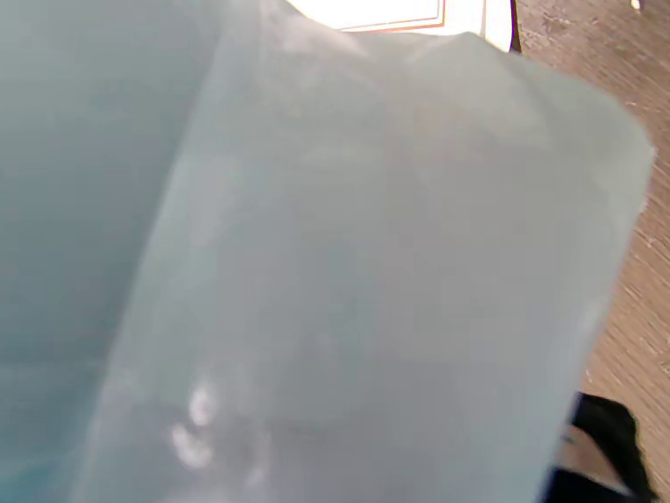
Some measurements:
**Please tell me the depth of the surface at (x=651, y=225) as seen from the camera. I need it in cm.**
About 16 centimeters from the camera.

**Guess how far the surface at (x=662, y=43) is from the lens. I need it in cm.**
Maybe 15 centimeters.

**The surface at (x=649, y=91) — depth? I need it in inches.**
6 inches from the camera.

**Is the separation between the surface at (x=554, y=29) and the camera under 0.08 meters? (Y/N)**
N

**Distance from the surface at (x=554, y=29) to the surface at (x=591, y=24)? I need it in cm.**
About 1 centimeter, straight-line.

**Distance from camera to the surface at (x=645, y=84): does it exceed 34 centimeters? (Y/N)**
N

